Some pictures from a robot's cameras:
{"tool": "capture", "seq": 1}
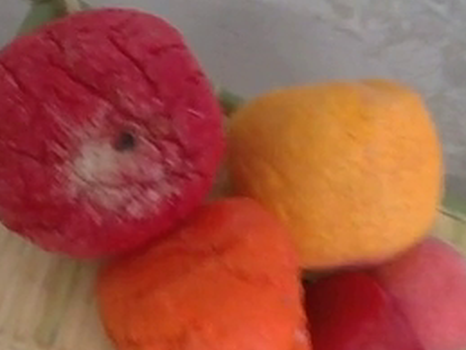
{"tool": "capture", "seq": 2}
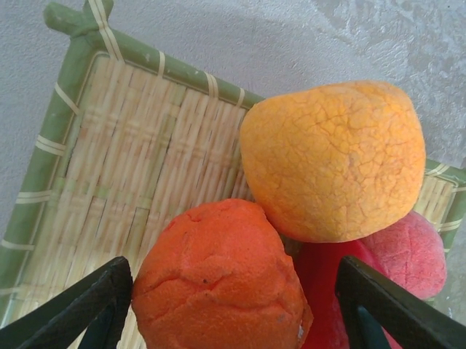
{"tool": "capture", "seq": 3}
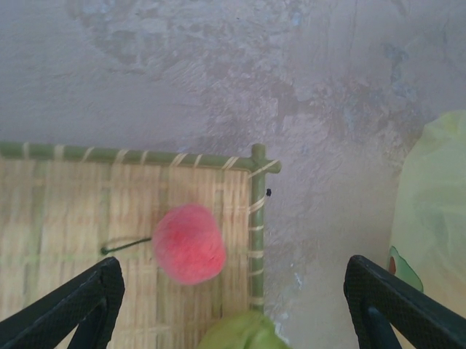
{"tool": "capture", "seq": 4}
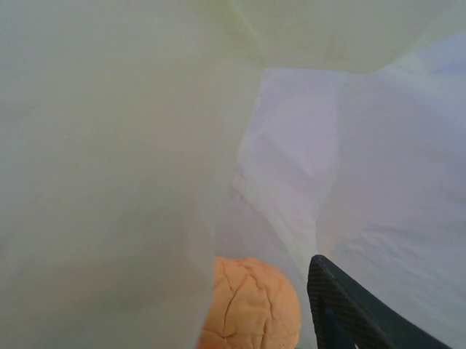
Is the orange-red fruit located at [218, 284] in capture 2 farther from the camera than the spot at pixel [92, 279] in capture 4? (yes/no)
no
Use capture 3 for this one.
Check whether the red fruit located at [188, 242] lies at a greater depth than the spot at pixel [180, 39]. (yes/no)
no
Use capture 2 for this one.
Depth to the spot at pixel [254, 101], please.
5.3 in
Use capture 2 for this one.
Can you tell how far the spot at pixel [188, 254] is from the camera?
3.1 in
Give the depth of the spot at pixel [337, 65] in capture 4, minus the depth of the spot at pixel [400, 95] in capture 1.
5.5 in
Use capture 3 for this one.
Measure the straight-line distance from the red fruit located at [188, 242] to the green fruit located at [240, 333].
1.9 in
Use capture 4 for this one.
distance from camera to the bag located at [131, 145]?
7.7 in
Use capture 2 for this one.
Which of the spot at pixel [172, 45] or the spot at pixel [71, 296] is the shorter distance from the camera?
the spot at pixel [71, 296]
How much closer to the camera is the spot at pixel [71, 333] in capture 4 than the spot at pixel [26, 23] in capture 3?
1.5 in
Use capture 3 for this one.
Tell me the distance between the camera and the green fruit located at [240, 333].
5.2 in
